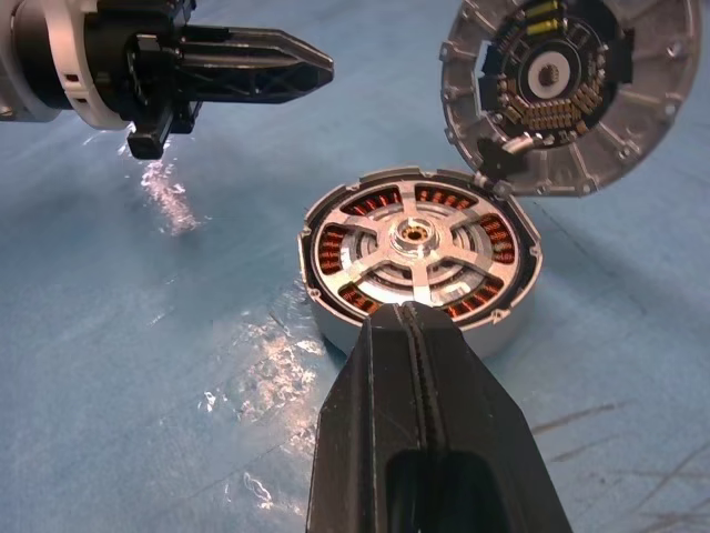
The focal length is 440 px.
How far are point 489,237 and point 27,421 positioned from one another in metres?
0.20

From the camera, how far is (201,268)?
22.0 cm

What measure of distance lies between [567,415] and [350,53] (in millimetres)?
339

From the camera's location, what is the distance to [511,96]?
0.18 meters

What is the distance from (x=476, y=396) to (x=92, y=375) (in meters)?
0.17

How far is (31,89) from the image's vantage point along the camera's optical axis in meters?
0.21

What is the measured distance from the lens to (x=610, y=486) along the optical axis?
0.14 metres

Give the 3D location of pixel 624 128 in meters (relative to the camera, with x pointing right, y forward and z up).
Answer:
(0.094, 0.147, 0.048)

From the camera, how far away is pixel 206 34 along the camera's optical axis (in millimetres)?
209

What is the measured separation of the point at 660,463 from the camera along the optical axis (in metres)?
0.14

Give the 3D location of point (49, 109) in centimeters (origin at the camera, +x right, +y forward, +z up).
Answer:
(-15.6, 22.5, 8.3)

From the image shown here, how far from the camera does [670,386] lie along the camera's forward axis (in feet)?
0.52

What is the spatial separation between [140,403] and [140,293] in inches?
2.39

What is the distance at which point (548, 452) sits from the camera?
147 millimetres

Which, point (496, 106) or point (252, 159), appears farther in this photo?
point (252, 159)

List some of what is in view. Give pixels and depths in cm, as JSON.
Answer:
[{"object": "spoked rotor", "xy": [384, 247], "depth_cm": 17.8}]

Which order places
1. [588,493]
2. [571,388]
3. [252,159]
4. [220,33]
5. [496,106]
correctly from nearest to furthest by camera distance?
1. [588,493]
2. [571,388]
3. [496,106]
4. [220,33]
5. [252,159]

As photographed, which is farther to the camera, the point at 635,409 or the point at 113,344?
the point at 113,344
